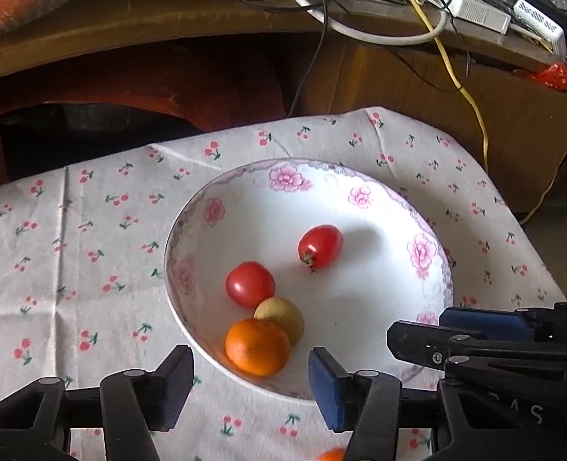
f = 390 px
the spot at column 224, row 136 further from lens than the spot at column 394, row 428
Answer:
yes
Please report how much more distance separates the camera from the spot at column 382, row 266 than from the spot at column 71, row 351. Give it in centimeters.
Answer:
6.8 cm
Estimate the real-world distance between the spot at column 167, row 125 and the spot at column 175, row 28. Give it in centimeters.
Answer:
13.5 cm
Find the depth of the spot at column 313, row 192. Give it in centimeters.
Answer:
30.2 cm
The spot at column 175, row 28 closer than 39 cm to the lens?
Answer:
yes
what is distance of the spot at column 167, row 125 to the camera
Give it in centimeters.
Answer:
37.6 cm
